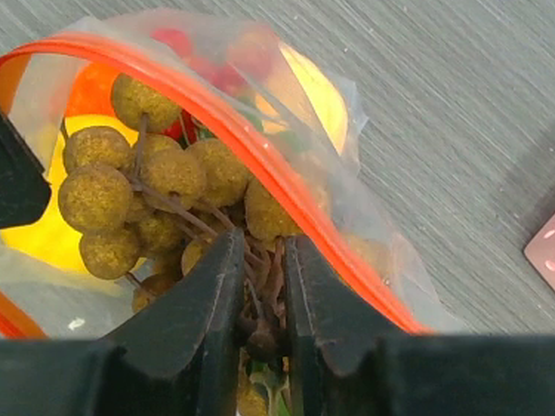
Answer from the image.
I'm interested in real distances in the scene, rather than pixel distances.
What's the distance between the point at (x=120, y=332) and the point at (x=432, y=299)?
Roughly 331 mm in a straight line.
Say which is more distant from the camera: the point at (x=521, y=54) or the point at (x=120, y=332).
The point at (x=521, y=54) is further.
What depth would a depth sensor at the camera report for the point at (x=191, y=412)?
62 mm from the camera.
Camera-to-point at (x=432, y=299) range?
It's 388 mm away.
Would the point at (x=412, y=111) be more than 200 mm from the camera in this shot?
Yes.
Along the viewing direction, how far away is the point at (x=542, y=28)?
Looks like 462 mm.
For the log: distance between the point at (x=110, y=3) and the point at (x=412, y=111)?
I'd say 224 mm.
